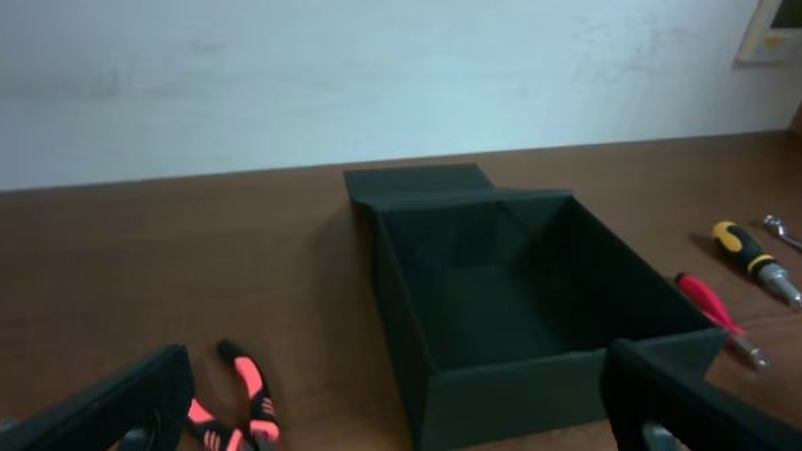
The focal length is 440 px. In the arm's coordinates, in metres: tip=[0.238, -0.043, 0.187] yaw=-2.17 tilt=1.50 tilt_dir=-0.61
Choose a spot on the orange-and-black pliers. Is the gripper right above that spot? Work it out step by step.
Orange-and-black pliers: pixel (200, 424)
Where the gripper would land: below the picture
Error right in the picture ≈ -0.117 m
Error up in the picture ≈ 0.103 m
Picture right, in the arm's axes = (cos(yaw), sin(yaw)) = (cos(-2.17), sin(-2.17)) = (-0.564, -0.826)
Picture up, in the arm's axes = (-sin(yaw), cos(yaw)) = (0.826, -0.564)
Move = error right × picture right + error up × picture up = -0.117 × (-0.564, -0.826) + 0.103 × (0.826, -0.564) = (0.151, 0.039) m
New position = tip + move = (0.238, -0.043) + (0.151, 0.039) = (0.389, -0.004) m
Distance to move = √(0.151² + 0.039²) = 0.156 m
Lined up (within 0.02 m)? 0.156 ≥ 0.02, so no
